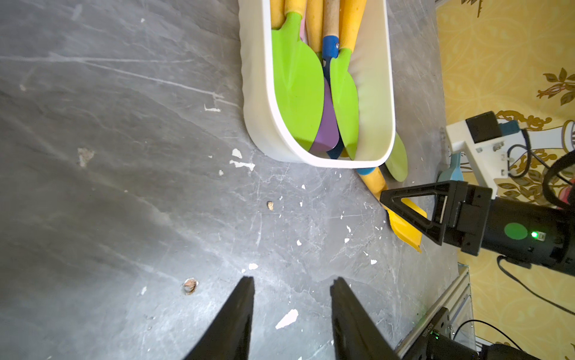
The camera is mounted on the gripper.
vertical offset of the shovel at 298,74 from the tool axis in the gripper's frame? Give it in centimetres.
8.2 cm up
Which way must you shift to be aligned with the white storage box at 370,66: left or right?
Right
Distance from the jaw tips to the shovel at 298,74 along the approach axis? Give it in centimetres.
13.9 cm
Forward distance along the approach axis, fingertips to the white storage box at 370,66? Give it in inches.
8.0 in
